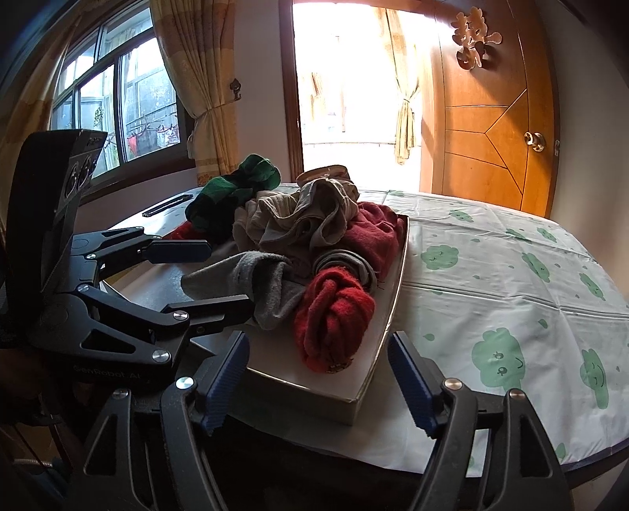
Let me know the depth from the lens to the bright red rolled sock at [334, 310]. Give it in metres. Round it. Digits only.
0.11
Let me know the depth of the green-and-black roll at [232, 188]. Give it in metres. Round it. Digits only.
0.26
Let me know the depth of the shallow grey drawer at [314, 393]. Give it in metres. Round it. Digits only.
0.10
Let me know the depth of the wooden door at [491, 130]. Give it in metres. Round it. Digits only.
0.63
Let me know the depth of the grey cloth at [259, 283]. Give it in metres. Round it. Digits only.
0.16
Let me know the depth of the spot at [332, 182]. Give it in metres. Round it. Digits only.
0.19
